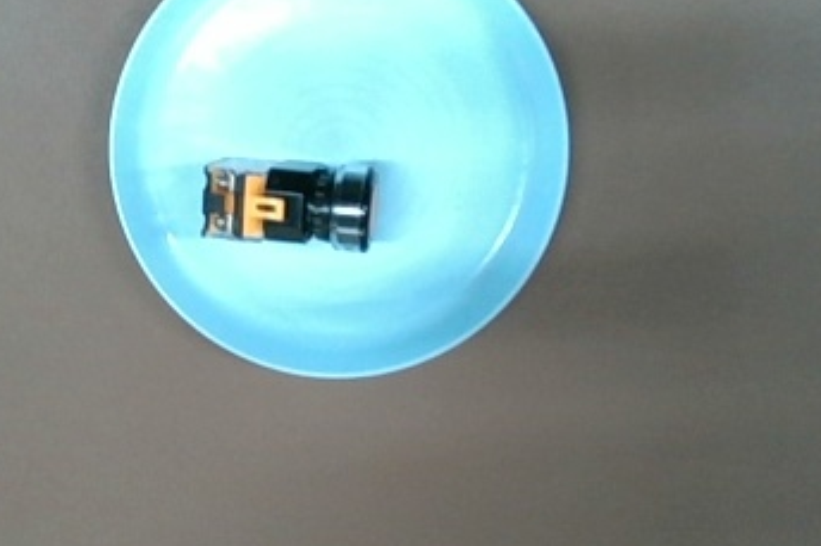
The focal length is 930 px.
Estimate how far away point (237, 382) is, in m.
0.423
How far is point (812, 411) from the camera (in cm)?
41.8
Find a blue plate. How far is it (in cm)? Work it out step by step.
Pixel: (335, 41)
Edge pixels: (110, 149), (566, 149)
Span in the image = 566 - 110 = 456 px
True span ≈ 18.5 cm
Depth = focal length * true span / span in the image = 930 * 18.5 / 456 = 37.7 cm
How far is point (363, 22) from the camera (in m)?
0.372
